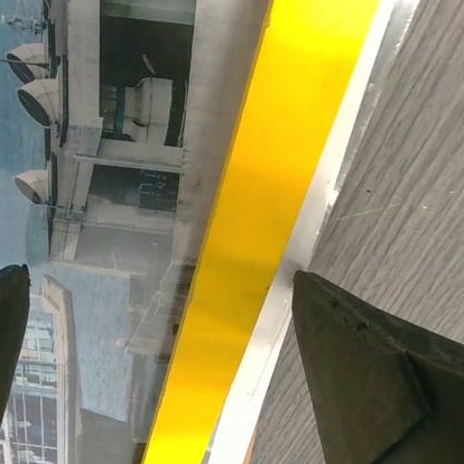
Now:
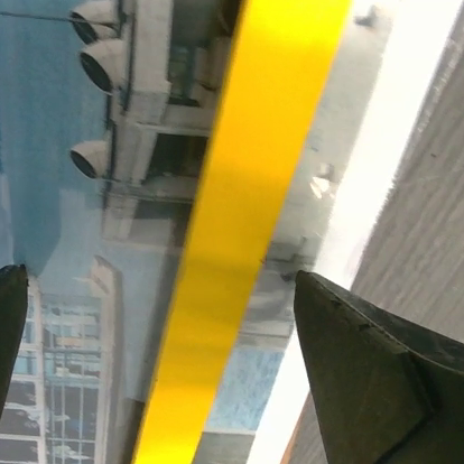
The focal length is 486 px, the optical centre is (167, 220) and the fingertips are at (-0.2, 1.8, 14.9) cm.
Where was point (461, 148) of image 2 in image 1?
[395, 185]
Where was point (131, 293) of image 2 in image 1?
[81, 310]
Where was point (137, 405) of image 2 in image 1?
[95, 415]
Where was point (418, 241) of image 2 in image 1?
[361, 272]
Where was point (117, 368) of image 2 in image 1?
[73, 379]
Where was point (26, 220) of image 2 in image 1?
out of view
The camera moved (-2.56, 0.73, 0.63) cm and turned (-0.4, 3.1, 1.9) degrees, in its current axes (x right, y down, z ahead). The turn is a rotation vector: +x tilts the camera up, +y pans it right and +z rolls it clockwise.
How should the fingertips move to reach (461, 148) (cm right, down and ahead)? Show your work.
Match in image 1: (395, 185)
Lens distortion: small
With the camera's turn undone = (395, 185) rotated by (0.4, -3.1, -1.9) degrees = (363, 176)
Disparity in x = 363 − 461 = -98 px
Pixels from centre = 363 − 167 = 196 px
Depth = (focal length × move right − pixels from centre × move ahead) ÷ disparity = (486 × (-2.56) − 196 × 0.63) ÷ (-98) = (-1244.16 − 123.48) ÷ (-98) = -1367.64 ÷ (-98) = 14.0 cm
Right of the camera = (x − centre x) × depth ÷ focal length = (461 − 167) × 14.0 ÷ 486 = 8.5 cm
Down from the camera = (y − centre y) × depth ÷ focal length = (148 − 220) × 14.0 ÷ 486 = -2.1 cm
From the fingertips = (right, down, depth) − fingertips = (8.5, -2.1, 14.0) − (-0.2, 1.8, 14.9) = (8.7, -3.9, -0.9) cm
Between the fingers? no
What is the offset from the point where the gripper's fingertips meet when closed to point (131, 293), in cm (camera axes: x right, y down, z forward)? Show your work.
Match in image 1: (81, 310)
Lens distortion: small
With the camera's turn undone = (81, 310) rotated by (0.4, -3.1, -1.9) degrees = (57, 311)
Disparity in x = 57 − 131 = -74 px
Pixels from centre = 57 − 167 = -110 px
Depth = (focal length × move right − pixels from centre × move ahead) ÷ disparity = (486 × (-2.56) − (-110) × 0.63) ÷ (-74) = (-1244.16 − (-69.3)) ÷ (-74) = -1174.86 ÷ (-74) = 15.9 cm
Right of the camera = (x − centre x) × depth ÷ focal length = (131 − 167) × 15.9 ÷ 486 = -1.2 cm
Down from the camera = (y − centre y) × depth ÷ focal length = (293 − 220) × 15.9 ÷ 486 = 2.4 cm
From the fingertips = (right, down, depth) − fingertips = (-1.2, 2.4, 15.9) − (-0.2, 1.8, 14.9) = (-1.0, 0.6, 1.0) cm
Between the fingers? maybe
